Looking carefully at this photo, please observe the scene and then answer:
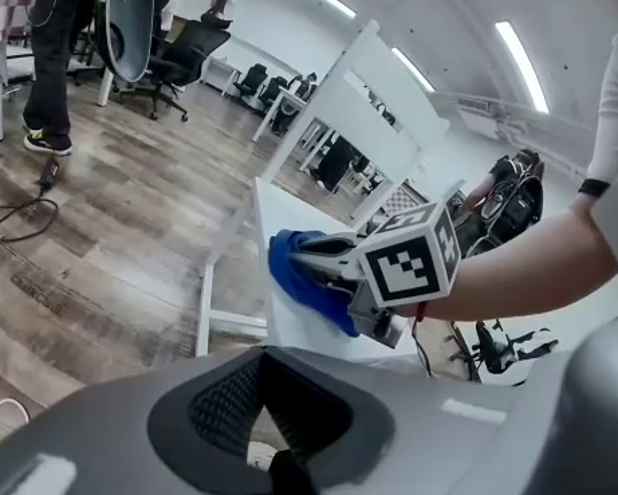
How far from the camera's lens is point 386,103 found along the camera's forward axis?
0.420 m

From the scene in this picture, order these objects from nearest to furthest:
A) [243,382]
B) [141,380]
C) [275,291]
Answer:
[141,380], [243,382], [275,291]

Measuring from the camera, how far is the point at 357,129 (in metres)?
0.444

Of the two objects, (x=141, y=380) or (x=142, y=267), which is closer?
(x=141, y=380)

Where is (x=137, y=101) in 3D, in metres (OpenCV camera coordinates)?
(-1.490, -1.396, 1.190)

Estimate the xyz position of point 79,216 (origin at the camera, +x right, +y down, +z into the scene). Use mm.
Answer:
(-762, -112, 411)

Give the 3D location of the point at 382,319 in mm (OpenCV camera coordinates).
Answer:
(90, 86, 238)

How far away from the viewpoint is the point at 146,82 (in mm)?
1419

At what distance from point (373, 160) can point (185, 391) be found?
1.896 feet

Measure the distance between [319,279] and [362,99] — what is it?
1.342ft

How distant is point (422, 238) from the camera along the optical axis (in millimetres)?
155

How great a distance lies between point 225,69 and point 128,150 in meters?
4.747

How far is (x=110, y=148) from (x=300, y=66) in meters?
5.059

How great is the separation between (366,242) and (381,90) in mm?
421

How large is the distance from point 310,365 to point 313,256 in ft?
0.571

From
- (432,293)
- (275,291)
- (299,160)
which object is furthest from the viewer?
(299,160)

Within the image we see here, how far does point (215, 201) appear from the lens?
100.2cm

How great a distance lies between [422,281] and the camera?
16.7cm

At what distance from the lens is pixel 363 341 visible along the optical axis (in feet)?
1.003

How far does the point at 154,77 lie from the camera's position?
110.7 centimetres

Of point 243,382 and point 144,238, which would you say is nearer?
point 243,382

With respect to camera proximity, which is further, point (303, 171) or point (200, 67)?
point (303, 171)

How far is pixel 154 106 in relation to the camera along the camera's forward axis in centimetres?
117.4
